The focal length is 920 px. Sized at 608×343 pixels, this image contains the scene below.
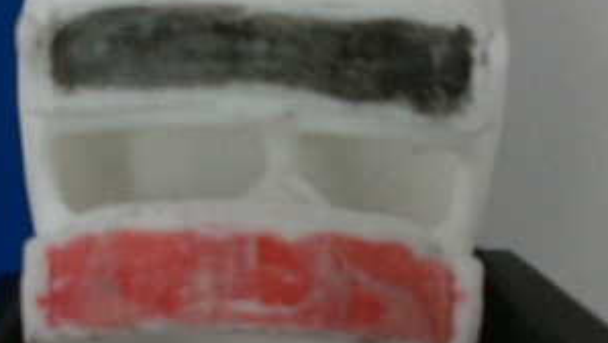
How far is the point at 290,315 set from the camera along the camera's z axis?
8.0cm

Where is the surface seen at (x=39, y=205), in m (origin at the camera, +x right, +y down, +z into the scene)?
(-0.026, 0.003, 0.090)

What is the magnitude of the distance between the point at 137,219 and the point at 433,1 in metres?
0.035

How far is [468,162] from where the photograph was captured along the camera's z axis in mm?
137

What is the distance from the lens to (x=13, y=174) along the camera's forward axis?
140 millimetres

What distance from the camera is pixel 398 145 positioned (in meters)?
0.091

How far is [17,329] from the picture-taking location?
0.100 metres

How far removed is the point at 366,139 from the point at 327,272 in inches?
0.61

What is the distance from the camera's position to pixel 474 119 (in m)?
0.092

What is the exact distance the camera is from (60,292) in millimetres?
84

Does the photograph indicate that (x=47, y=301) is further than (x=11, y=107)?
No

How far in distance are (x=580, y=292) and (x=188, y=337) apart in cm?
9.3

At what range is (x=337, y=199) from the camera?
92 millimetres

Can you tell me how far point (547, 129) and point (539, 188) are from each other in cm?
1.0

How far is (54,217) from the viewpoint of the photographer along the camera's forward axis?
0.088m

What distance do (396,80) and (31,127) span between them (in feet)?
0.116

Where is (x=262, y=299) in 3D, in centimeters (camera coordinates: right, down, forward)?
(-0.4, 1.1, 8.0)

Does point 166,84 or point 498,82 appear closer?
point 166,84

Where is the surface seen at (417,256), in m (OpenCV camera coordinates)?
(0.010, 0.008, 0.086)

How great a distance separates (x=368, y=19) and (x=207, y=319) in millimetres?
31

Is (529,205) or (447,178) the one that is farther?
(529,205)
